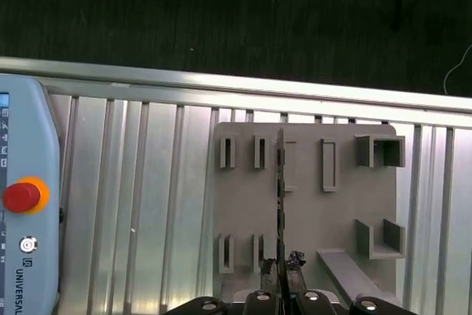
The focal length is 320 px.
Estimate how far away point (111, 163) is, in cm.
36.0
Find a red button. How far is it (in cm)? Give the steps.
Position in the image: (20, 198)
Edge pixels: (21, 183), (21, 212)
Apparent size = 212 - 183 = 29 px
Actual size ≈ 2.7 cm
Depth = focal length * actual size / apparent size = 320 * 2.7 / 29 = 29.8 cm
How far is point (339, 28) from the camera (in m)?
1.193
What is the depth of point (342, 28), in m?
1.193
